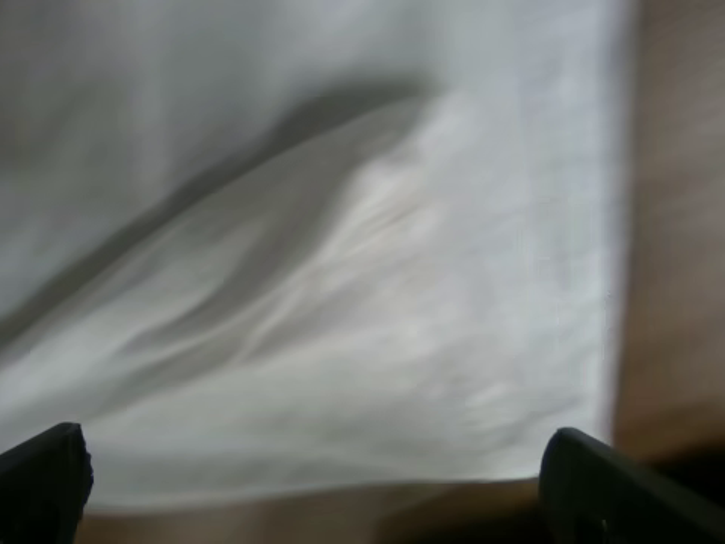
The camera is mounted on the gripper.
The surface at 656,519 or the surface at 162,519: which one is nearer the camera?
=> surface at 656,519
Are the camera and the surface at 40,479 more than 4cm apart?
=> Yes
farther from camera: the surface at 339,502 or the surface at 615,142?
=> surface at 339,502
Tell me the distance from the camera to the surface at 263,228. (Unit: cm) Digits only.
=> 17.1
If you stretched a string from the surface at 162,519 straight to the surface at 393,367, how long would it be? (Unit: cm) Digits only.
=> 17.2
